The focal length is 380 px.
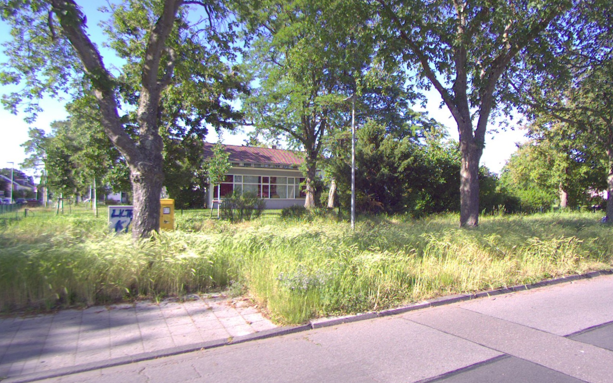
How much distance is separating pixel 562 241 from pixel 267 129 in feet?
92.1

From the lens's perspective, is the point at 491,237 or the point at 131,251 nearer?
the point at 131,251

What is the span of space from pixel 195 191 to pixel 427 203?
23512mm

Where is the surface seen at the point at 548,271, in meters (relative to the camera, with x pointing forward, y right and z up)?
(7.30, 4.81, -1.53)

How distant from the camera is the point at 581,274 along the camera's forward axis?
7472 millimetres

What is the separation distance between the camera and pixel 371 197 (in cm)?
2061

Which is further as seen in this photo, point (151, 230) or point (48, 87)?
point (48, 87)

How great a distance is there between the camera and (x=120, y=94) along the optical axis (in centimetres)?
1462

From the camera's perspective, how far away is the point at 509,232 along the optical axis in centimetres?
843

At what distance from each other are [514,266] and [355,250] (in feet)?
10.7

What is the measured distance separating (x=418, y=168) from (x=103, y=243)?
705 inches

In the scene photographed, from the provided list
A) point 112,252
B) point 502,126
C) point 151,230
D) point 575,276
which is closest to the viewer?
point 112,252

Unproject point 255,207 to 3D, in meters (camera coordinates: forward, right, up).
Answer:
(17.40, -2.30, -0.69)

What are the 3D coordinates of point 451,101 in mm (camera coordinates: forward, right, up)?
(10389, 4048, 2401)

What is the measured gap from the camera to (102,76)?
20.1 ft

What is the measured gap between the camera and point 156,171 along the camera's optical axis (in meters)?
6.72

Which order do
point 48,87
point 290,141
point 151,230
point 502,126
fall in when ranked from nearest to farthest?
point 151,230
point 48,87
point 502,126
point 290,141

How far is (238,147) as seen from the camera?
219 feet

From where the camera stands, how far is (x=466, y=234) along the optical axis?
8.13 meters

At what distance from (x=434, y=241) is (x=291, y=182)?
35.6 metres

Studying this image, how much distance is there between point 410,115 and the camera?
35080 millimetres

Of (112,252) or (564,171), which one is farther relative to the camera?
(564,171)

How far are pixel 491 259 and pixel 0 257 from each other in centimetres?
771
